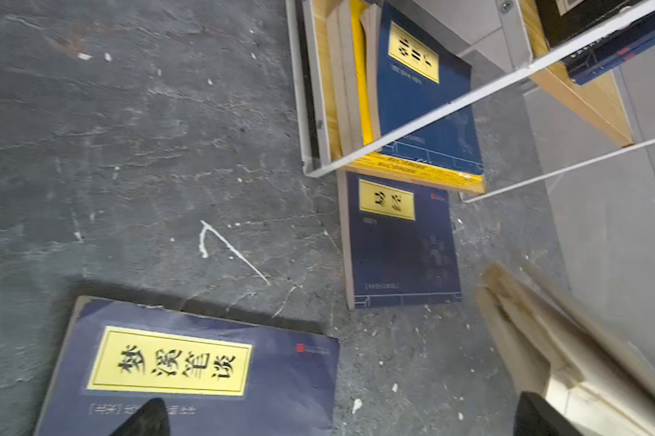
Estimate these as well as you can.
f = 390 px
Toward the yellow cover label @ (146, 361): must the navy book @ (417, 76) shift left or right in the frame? Left.
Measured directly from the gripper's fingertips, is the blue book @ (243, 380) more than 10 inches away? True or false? False.
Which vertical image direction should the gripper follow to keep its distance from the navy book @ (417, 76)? Down.
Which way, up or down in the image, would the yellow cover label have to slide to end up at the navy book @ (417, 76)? Up.
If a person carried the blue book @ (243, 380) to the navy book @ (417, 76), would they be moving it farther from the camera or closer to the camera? Farther.
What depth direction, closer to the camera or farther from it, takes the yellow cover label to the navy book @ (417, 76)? Farther.
